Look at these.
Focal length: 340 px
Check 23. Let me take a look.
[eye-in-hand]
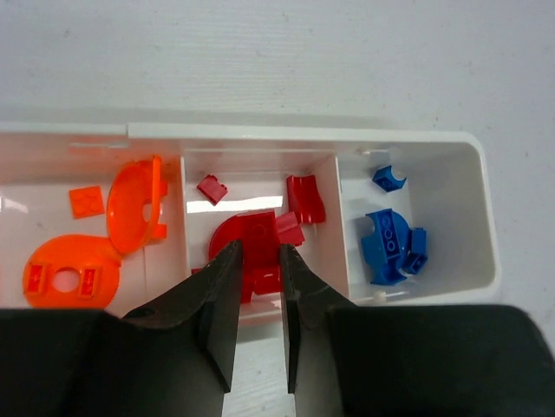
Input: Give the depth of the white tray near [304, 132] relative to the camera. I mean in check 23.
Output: 170 mm
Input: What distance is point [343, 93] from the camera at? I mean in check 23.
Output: 253 mm
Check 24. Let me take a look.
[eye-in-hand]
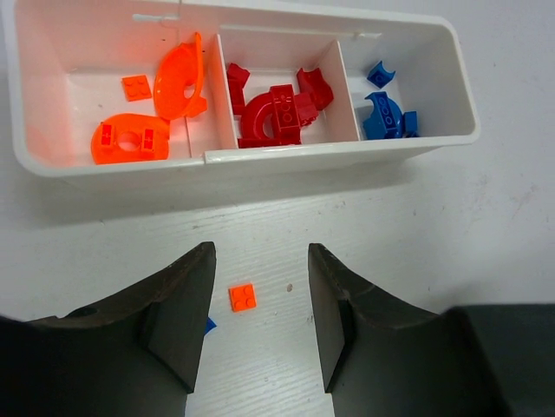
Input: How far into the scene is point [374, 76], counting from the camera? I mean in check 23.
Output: 264 mm
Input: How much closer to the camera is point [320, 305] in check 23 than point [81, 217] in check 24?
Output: 126 mm
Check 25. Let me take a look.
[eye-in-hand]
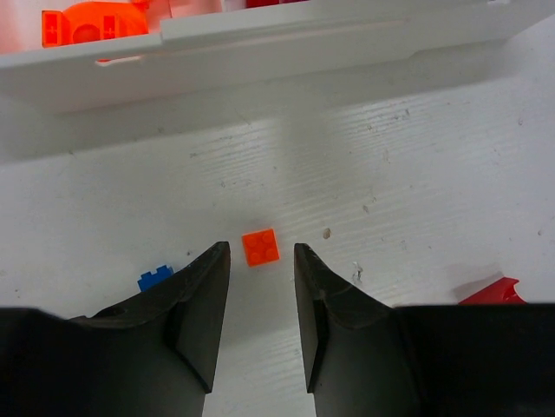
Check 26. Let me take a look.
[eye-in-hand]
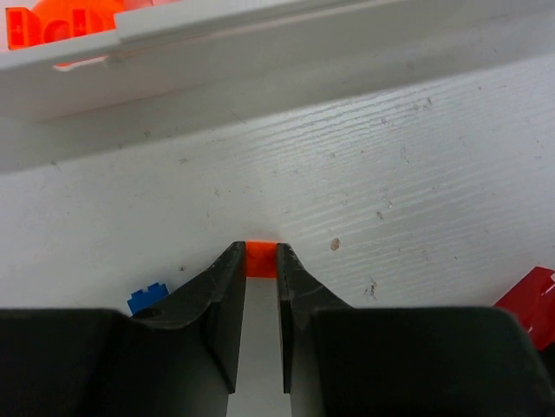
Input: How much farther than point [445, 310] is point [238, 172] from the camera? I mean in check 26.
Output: 119 mm
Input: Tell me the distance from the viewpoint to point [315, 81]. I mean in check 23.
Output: 247 mm
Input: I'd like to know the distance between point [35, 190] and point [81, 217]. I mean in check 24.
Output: 30 mm
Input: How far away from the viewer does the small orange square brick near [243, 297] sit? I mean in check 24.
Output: 229 mm
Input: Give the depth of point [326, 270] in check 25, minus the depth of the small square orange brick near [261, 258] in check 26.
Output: -44 mm
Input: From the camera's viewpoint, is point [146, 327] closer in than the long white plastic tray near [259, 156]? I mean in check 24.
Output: yes
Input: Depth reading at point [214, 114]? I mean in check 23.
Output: 221 mm
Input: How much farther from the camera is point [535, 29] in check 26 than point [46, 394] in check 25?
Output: 121 mm
